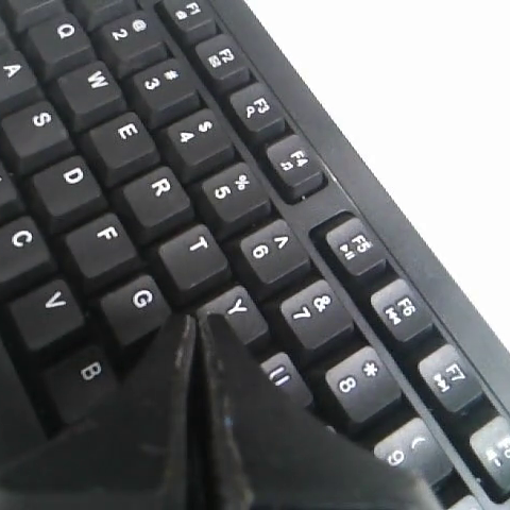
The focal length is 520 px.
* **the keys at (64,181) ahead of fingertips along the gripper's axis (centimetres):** 3.5
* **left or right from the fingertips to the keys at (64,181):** left
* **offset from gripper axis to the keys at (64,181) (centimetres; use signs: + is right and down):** -3.4, -3.8
